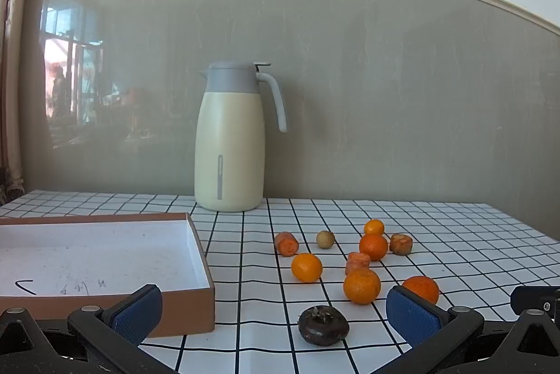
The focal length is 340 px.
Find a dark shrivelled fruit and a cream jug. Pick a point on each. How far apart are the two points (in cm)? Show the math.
Dark shrivelled fruit: pixel (322, 326), depth: about 27.4 cm
Cream jug: pixel (231, 125), depth: about 57.9 cm
Gap in the image plane: about 26.6 cm
Depth gap = 57.9 - 27.4 = 30.5 cm
Distance = sqrt(gap in the image plane^2 + depth gap^2) = sqrt(26.6^2 + 30.5^2) = 40.5 cm
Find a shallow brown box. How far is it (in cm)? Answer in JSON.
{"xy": [48, 266], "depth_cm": 35.5}
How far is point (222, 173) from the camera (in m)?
0.593
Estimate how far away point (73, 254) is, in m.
0.396
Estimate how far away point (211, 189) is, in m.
0.605
